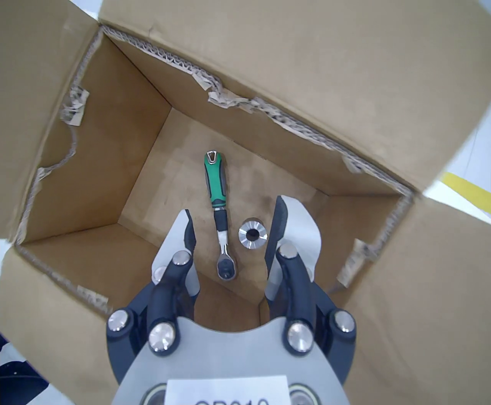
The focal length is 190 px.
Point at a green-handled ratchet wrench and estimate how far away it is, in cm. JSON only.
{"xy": [213, 162], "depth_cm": 28.1}
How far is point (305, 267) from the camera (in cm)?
7.9
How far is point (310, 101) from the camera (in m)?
0.129
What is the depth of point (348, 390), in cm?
15.1
